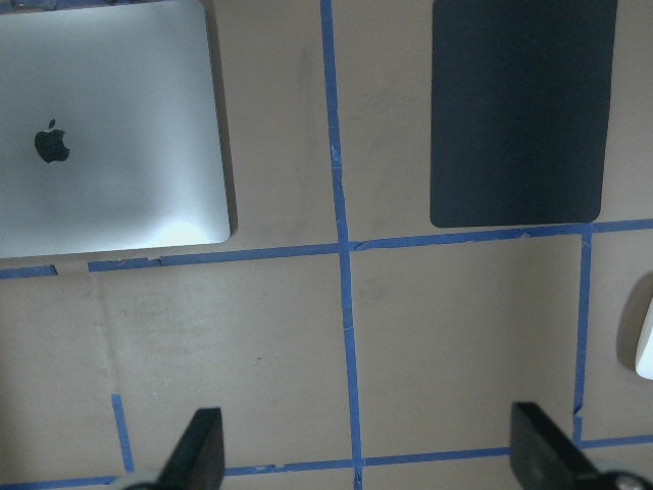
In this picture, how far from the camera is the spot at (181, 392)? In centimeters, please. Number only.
49.3
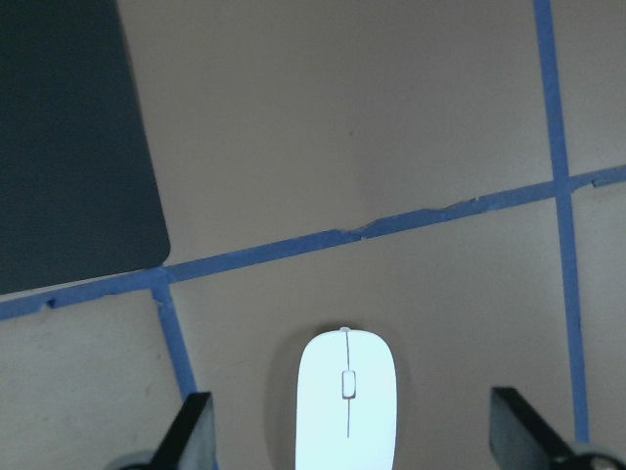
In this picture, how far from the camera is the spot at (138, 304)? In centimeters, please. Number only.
25.1
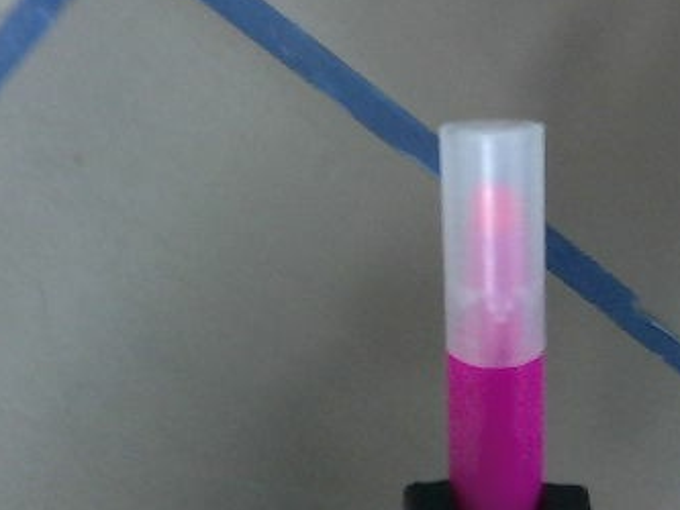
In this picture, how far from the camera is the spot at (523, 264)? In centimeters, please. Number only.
14.5
